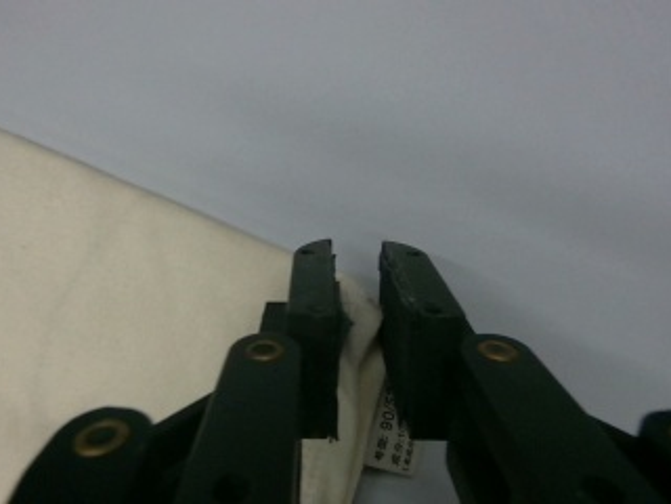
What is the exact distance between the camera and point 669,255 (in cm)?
11.9

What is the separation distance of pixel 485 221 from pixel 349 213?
36mm

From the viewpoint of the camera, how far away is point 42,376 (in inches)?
4.25

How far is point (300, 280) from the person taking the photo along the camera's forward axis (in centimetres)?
8.5

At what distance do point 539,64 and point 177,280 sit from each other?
0.400 ft

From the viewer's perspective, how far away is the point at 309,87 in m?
0.136

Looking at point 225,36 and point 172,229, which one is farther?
point 225,36

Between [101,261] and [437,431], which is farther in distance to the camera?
[101,261]

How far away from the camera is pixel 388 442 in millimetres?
102

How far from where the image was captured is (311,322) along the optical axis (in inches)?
2.98

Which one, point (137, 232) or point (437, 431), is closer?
point (437, 431)

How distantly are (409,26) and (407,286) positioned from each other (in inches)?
3.85

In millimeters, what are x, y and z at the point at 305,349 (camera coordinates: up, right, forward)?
(-16, -5, 76)

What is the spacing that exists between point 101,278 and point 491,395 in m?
0.099

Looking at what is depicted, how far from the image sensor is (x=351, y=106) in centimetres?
13.4

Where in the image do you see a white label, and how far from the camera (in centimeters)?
(388, 435), 10.2 centimeters

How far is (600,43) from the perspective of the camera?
0.140 meters

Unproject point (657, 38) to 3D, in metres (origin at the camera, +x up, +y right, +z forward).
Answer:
(0.064, 0.097, 0.140)
